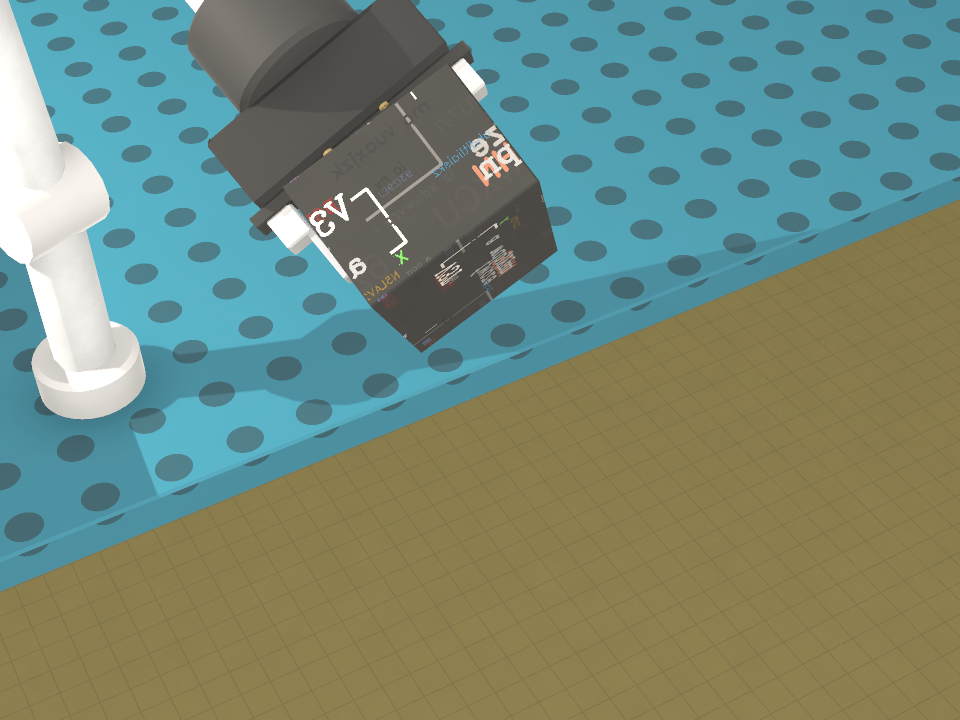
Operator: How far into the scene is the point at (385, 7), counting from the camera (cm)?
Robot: 72.1
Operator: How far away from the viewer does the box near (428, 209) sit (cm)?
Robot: 64.3
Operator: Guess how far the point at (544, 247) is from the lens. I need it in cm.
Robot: 76.3
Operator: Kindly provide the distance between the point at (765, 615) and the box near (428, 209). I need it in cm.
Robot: 135.7
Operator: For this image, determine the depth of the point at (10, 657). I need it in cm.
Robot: 188.0
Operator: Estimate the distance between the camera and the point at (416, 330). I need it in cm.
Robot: 73.7
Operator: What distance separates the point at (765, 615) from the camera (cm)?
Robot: 189.3
